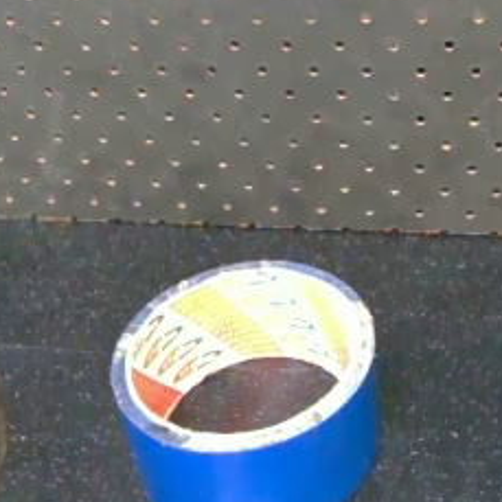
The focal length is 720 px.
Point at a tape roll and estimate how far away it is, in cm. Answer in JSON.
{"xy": [266, 457], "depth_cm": 22.5}
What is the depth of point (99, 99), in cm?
37.5
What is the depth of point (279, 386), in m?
0.295
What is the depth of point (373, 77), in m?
0.349
